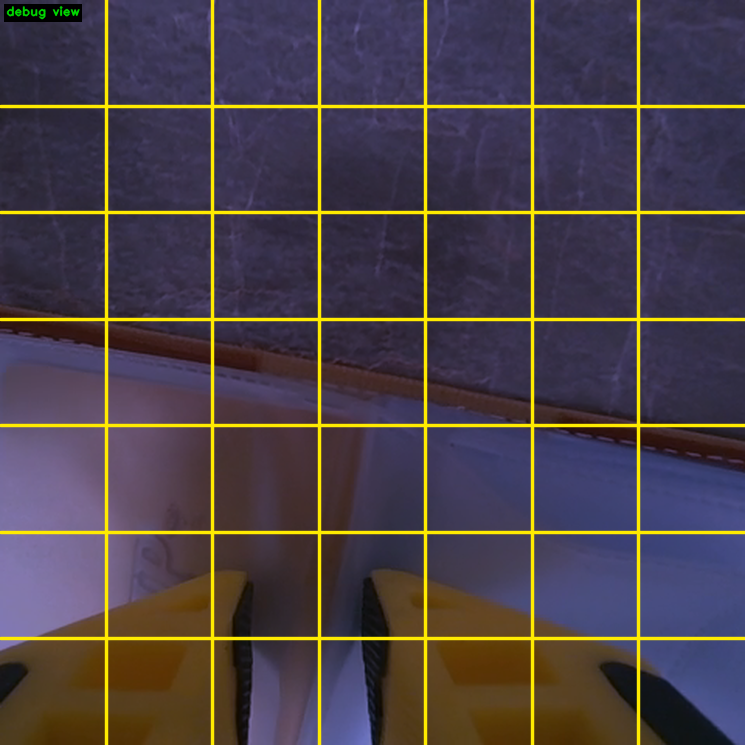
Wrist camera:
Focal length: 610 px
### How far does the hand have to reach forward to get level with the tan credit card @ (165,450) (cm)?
0.9 cm

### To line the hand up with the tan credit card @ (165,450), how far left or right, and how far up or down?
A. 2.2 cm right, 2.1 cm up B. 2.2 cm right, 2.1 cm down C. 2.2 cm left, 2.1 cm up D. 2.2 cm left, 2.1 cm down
C

